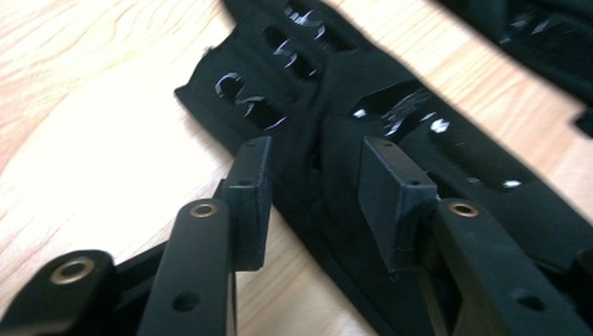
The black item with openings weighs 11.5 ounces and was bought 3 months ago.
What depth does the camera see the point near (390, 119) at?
14.5 cm
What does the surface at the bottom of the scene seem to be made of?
It seems to be made of wood, or something with a wood-grain finish.
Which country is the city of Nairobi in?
Nairobi is in Kenya.
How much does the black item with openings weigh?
11.5 ounces
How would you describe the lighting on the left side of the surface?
bright, with a pale glare
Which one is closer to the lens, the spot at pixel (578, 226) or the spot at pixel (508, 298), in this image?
the spot at pixel (508, 298)
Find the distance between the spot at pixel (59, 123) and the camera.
12.8 cm
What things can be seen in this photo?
Two black gripper fingers, a black item with several openings in it, and part of another dark item at the top right.
